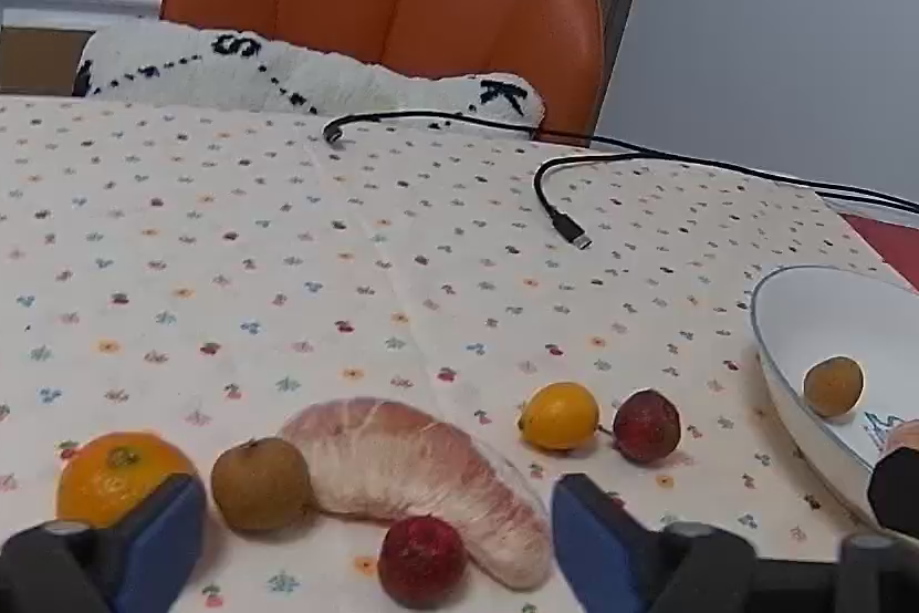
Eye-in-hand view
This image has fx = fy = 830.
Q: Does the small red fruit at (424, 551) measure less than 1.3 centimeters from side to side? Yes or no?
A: no
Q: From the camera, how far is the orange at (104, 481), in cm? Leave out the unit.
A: 19.2
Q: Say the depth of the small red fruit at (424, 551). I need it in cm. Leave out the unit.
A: 21.3
